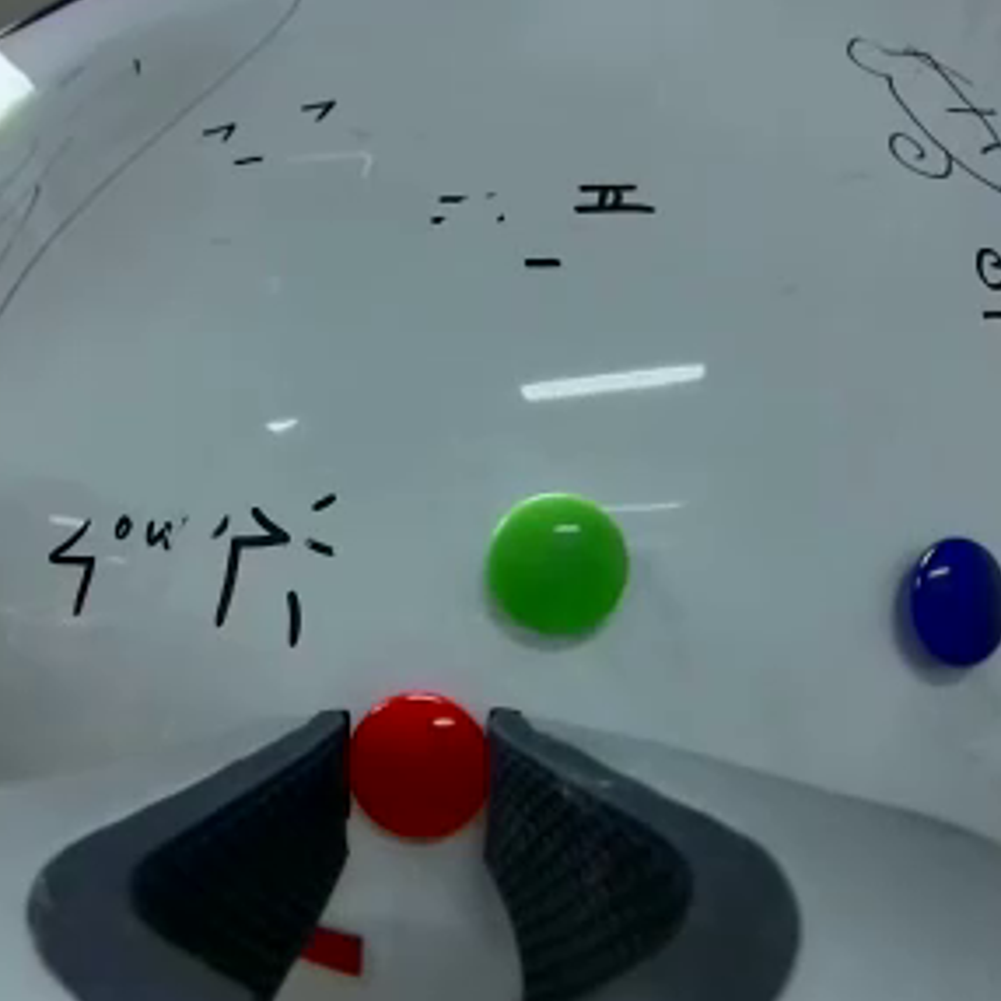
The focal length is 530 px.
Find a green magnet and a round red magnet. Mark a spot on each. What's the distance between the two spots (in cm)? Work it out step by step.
Green magnet: pixel (558, 565), depth ≈ 10.6 cm
Round red magnet: pixel (425, 764), depth ≈ 10.4 cm
Offset across the image ≈ 5.2 cm
Depth offset = 10.6 - 10.4 = 0.2 cm
Total distance = sqrt(offset across the image^2 + depth offset^2) = sqrt(5.2^2 + 0.2^2) = 5.2 cm
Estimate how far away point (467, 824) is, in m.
0.104
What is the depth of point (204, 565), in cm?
12.8
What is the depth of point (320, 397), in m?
0.139
